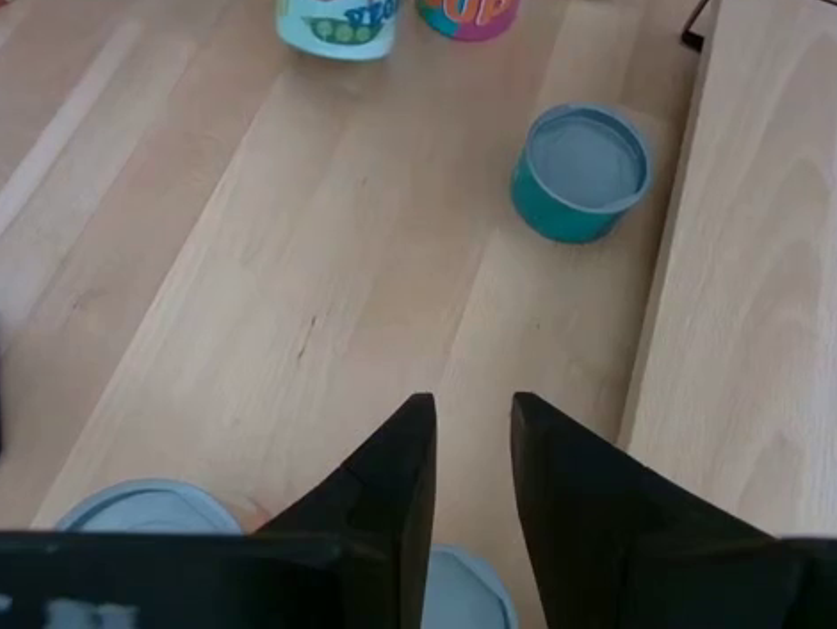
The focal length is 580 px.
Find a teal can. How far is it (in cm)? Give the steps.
Location: (583, 171)
Edge pixels: (526, 222), (627, 121)
Size in the image = √((627 − 526)² + (222 − 121)²) = 143 px
Real size ≈ 7.3 cm
Depth = focal length × real size / size in the image = 580 × 7.3 / 143 = 29.6 cm
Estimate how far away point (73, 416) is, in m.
0.250
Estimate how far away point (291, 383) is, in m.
0.265
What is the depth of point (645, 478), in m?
0.071
